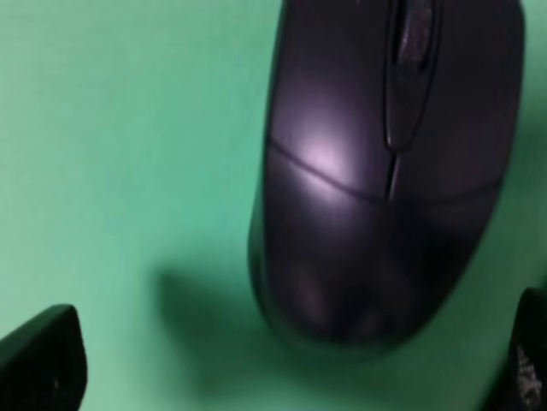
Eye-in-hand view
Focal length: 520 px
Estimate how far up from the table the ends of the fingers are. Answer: The drop is 3.2 cm.
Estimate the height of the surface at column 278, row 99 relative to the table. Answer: Its height is 3.2 cm.
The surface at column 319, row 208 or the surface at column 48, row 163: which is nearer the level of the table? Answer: The surface at column 48, row 163 is lower.
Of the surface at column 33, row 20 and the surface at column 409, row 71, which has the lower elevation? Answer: The surface at column 33, row 20 is lower.
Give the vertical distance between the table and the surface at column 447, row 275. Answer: It's 3.7 cm up.
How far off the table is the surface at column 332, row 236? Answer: Its height is 4.0 cm.
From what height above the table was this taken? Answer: The camera is at 14.6 cm.
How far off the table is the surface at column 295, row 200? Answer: Its height is 3.7 cm.
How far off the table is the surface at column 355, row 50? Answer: Its height is 3.5 cm.
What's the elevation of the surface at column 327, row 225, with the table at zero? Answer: Its height is 3.9 cm.
